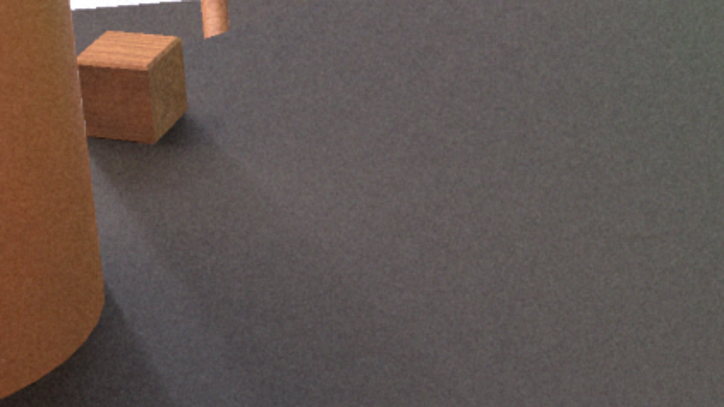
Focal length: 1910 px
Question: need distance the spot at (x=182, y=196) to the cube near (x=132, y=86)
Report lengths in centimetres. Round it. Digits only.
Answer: 3

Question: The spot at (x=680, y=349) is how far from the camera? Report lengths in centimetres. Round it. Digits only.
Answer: 36

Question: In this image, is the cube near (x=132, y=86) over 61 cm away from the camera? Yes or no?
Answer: No

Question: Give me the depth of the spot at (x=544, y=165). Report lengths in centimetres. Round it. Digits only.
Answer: 44

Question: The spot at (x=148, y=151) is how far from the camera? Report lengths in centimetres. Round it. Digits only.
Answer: 45

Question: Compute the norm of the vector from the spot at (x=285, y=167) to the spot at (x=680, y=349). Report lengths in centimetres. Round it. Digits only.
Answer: 12

